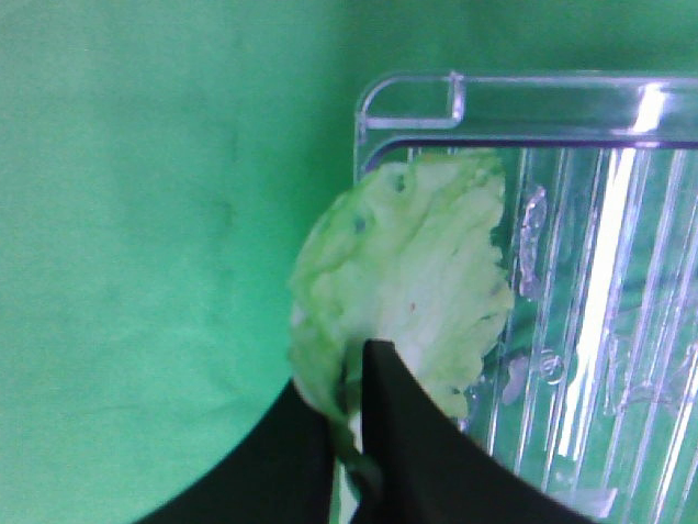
Along the viewing direction, how far away is the surface at (42, 133)? Measure in centimetres. Round it. Tell me briefly.
Answer: I'd estimate 15 centimeters.
Depth estimate for the surface at (394, 151), please. Measure in centimetres. Round it. Tell me briefly.
Answer: Depth: 16 centimeters.
Is the surface at (136, 280) less than 8 centimeters from the camera? (Y/N)
Answer: N
camera to the surface at (473, 127) distance pls
Measure in centimetres. Round it. Tell me briefly.
Answer: 16 centimeters or so.
Let me know the depth of the surface at (513, 70). Measure in centimetres. Round it. Tell me briefly.
Answer: Maybe 15 centimeters.
how far apart the surface at (136, 280) and the surface at (42, 133)
Measure in centimetres. Round it. Tell me briefly.
Answer: ~5 centimeters
